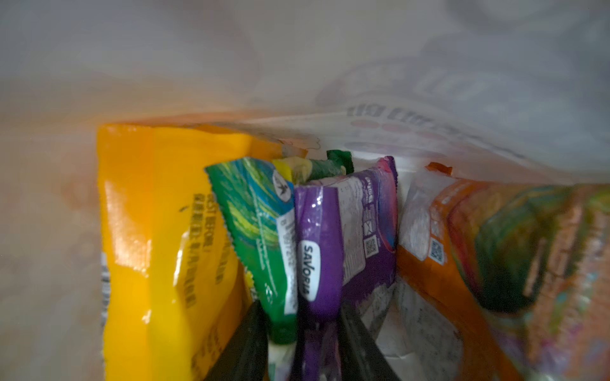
To bring the yellow packet at pixel (174, 253) to the horizontal middle of the image, push it to the right.
Horizontal side of the fingertips where the green packet at pixel (253, 192) appears: left
The way the green packet at pixel (253, 192) must go, vertically in the frame, to land at the yellow packet at pixel (174, 253) is down.
